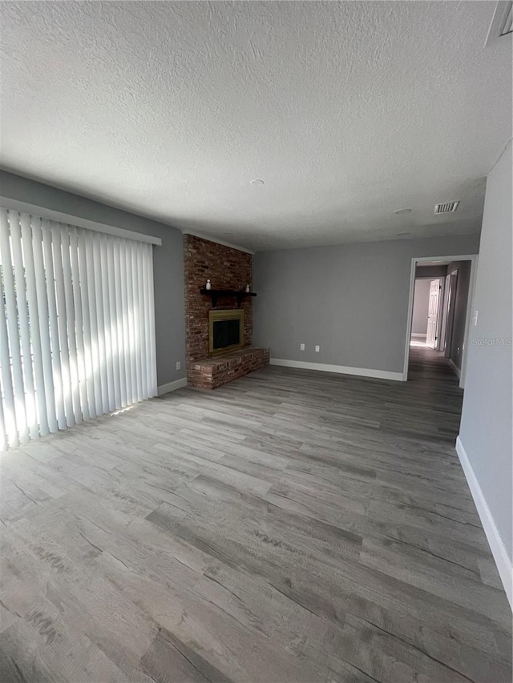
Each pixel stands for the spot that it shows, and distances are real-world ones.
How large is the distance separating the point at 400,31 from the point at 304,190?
5.44ft

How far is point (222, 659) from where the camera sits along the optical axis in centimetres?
104

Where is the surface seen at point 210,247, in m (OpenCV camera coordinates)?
(-0.84, -1.70, 4.88)

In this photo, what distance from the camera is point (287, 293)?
5.86 m

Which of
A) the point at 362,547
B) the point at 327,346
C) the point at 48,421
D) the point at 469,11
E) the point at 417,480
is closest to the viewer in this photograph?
the point at 469,11

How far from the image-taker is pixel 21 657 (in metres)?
1.05

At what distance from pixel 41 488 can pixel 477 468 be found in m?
3.22

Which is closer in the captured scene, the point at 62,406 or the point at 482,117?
the point at 482,117

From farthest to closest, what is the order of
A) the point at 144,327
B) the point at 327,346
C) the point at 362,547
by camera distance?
1. the point at 327,346
2. the point at 144,327
3. the point at 362,547

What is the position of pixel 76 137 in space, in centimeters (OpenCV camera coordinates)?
(-125, -142, 186)

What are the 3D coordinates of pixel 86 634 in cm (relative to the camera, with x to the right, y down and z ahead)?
(-71, 122, 112)

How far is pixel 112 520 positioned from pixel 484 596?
2056 mm

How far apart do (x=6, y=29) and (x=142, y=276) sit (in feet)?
8.75

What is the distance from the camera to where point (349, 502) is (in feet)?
6.14

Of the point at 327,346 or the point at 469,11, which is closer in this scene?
the point at 469,11

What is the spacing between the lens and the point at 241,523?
170cm

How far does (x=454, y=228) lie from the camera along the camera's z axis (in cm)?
406

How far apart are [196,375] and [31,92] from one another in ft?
11.8

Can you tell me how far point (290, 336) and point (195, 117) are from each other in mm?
4611

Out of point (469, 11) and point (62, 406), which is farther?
point (62, 406)

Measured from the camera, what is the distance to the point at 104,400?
3357 millimetres

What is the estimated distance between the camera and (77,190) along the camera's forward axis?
277cm

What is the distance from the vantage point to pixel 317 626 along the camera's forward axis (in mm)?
1146
